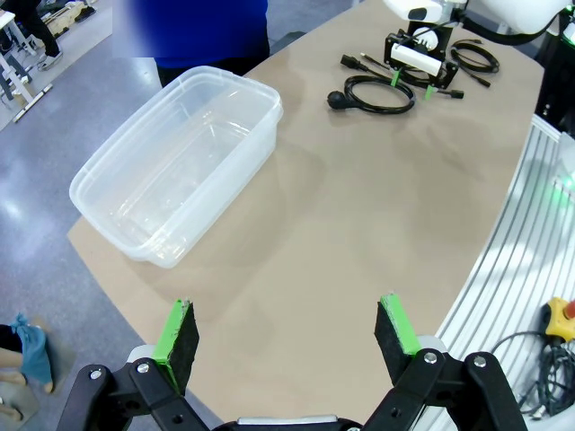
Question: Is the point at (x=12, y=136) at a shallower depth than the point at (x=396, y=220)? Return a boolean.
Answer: false

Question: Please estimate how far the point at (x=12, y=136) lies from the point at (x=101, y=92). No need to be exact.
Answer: 988 mm

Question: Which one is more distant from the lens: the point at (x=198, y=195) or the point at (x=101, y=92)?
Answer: the point at (x=101, y=92)

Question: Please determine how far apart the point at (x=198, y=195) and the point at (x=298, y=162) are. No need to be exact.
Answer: 214 mm

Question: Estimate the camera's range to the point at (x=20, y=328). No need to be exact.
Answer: 1135 mm

